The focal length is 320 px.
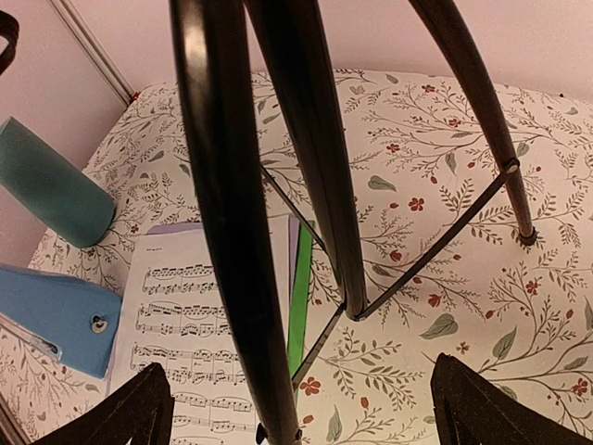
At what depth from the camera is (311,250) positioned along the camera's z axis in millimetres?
310

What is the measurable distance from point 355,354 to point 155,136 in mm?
471

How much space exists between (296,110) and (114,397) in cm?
9.8

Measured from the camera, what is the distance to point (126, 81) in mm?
634

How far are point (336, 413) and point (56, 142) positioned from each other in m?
0.698

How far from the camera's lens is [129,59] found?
0.569m

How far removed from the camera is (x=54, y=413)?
0.278 meters

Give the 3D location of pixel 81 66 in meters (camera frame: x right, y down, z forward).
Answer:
(-0.485, -0.345, 0.532)

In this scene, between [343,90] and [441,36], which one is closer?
[441,36]

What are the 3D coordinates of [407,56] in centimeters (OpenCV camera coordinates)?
(16.1, -24.3, 40.4)

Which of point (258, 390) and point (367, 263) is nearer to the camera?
point (258, 390)

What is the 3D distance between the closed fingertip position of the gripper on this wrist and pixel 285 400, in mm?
11

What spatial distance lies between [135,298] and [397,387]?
296 millimetres

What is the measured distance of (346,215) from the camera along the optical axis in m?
0.133

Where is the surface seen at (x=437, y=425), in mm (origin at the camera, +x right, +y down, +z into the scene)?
(49, 71, 87)

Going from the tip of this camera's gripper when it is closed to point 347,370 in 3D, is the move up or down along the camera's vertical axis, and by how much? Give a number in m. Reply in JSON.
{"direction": "down", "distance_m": 0.073}

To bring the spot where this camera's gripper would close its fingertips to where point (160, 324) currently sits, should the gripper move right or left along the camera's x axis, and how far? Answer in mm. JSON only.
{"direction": "left", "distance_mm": 150}

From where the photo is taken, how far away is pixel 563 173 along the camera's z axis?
0.878 ft

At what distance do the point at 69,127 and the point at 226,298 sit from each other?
714 mm

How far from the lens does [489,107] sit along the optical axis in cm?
10.4

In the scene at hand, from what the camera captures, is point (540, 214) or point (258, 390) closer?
point (258, 390)

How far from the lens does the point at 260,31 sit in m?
0.073

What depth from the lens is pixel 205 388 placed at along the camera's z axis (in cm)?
26.1

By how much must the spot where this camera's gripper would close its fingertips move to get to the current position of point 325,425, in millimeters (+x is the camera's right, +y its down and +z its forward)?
(21, 116, 128)

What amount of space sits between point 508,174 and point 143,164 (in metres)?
0.495

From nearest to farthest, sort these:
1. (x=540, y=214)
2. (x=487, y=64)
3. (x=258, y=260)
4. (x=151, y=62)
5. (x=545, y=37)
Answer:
1. (x=258, y=260)
2. (x=540, y=214)
3. (x=545, y=37)
4. (x=487, y=64)
5. (x=151, y=62)

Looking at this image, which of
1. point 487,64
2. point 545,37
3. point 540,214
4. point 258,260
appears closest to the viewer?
point 258,260
